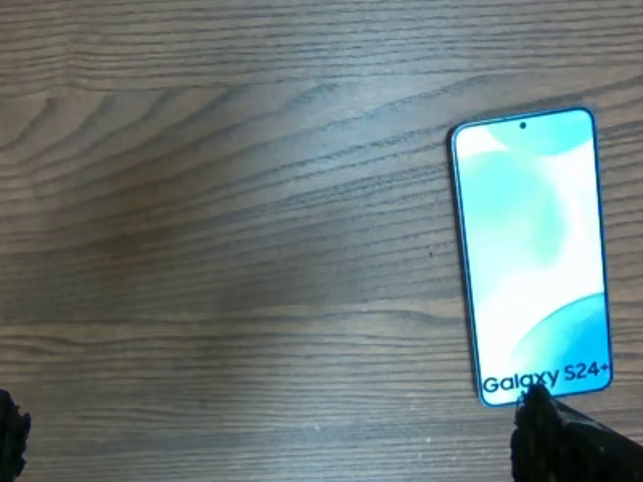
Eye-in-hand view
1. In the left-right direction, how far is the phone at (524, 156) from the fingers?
Right 13.1 cm
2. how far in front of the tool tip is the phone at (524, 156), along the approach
19.2 cm
